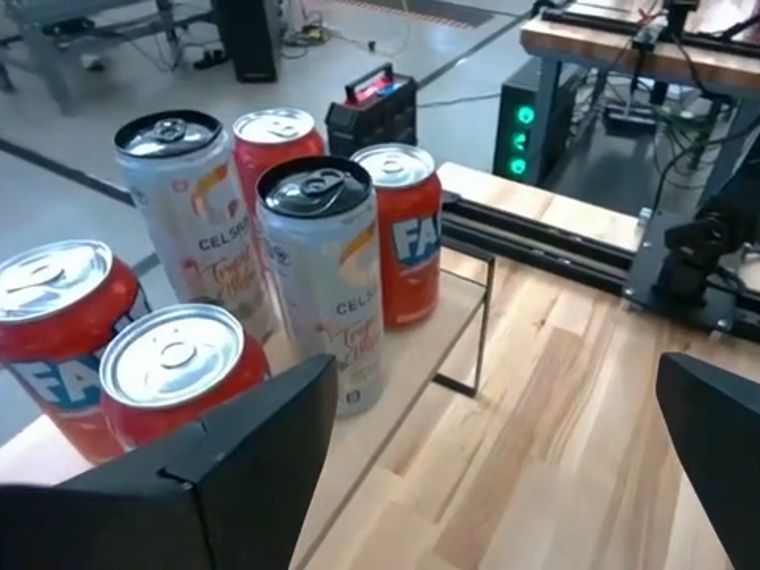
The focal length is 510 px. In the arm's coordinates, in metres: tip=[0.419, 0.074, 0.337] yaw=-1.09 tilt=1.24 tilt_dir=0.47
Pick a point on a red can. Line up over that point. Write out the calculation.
Red can: at (60, 295)
Spot straight below the gripper: below the image
Error right in the image ~ -0.186 m
Error up in the image ~ 0.102 m
Image right, in the arm's axes = (cos(yaw), sin(yaw)) = (cos(-1.09), sin(-1.09)) = (0.462, -0.887)
Image up, in the arm's axes = (-sin(yaw), cos(yaw)) = (0.887, 0.462)
Move = error right * image right + error up * image up = -0.186 * (0.462, -0.887) + 0.102 * (0.887, 0.462) = (0.005, 0.212) m
New position = tip + move = (0.419, 0.074) + (0.005, 0.212) = (0.424, 0.286) m
Distance to move = sqrt(0.005**2 + 0.212**2) = 0.212 m
Lined up before the move (within 0.02 m)? 0.212 >= 0.02, so no
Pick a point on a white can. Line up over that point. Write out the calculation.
White can: at (317, 195)
Spot straight below the gripper: below the image
Error right in the image ~ -0.075 m
Error up in the image ~ 0.142 m
Image right, in the arm's axes = (cos(yaw), sin(yaw)) = (cos(-1.09), sin(-1.09)) = (0.462, -0.887)
Image up, in the arm's axes = (-sin(yaw), cos(yaw)) = (0.887, 0.462)
Move = error right * image right + error up * image up = -0.075 * (0.462, -0.887) + 0.142 * (0.887, 0.462) = (0.091, 0.132) m
New position = tip + move = (0.419, 0.074) + (0.091, 0.132) = (0.510, 0.206) m
Distance to move = sqrt(0.091**2 + 0.132**2) = 0.160 m
Lined up before the move (within 0.02 m)? 0.160 >= 0.02, so no
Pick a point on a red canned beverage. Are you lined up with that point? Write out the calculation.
Red canned beverage: at (398, 165)
Spot straight below the gripper: below the image
Error right in the image ~ -0.045 m
Error up in the image ~ 0.231 m
Image right, in the arm's axes = (cos(yaw), sin(yaw)) = (cos(-1.09), sin(-1.09)) = (0.462, -0.887)
Image up, in the arm's axes = (-sin(yaw), cos(yaw)) = (0.887, 0.462)
Move = error right * image right + error up * image up = -0.045 * (0.462, -0.887) + 0.231 * (0.887, 0.462) = (0.184, 0.147) m
New position = tip + move = (0.419, 0.074) + (0.184, 0.147) = (0.603, 0.221) m
Distance to move = sqrt(0.184**2 + 0.147**2) = 0.236 m
Lined up (within 0.02 m)? 0.236 >= 0.02, so no
